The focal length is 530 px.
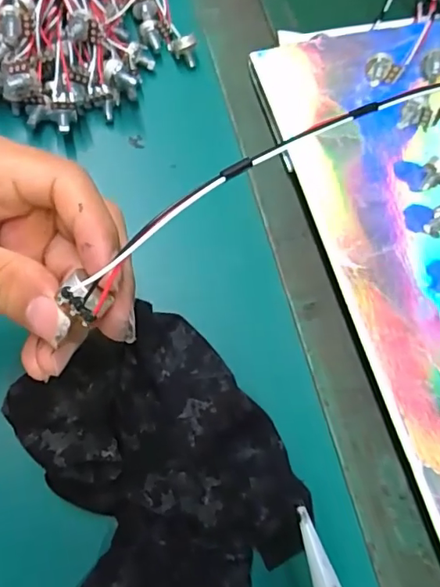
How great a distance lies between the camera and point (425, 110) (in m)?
0.335

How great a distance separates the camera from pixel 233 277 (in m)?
0.332

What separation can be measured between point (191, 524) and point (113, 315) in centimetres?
14.9

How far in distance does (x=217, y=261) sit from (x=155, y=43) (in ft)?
0.504

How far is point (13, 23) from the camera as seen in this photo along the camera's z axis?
0.292 m

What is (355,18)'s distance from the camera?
0.394m

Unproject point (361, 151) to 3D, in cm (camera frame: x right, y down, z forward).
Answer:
(8.6, -8.9, 33.6)

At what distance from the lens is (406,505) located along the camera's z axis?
302 mm

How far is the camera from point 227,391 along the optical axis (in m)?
0.283

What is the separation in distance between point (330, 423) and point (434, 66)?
23.6 centimetres

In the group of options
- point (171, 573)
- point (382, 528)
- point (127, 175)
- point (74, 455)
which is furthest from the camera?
point (127, 175)

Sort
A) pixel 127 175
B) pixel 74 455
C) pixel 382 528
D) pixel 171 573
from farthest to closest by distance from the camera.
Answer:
pixel 127 175 > pixel 382 528 > pixel 171 573 > pixel 74 455

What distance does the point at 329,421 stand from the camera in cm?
30.7

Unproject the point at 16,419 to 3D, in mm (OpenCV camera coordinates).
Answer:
(-99, 60, 248)

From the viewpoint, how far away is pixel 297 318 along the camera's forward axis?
321 millimetres

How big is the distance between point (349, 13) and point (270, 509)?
344 mm

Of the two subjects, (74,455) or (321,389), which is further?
(321,389)

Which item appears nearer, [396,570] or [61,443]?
[61,443]

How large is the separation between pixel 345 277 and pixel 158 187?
0.127 m

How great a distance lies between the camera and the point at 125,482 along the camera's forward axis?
0.251 meters

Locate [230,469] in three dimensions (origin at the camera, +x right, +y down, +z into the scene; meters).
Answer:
(0.004, 0.091, 0.285)

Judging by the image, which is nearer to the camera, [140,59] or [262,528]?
[262,528]

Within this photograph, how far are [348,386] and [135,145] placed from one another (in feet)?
0.640
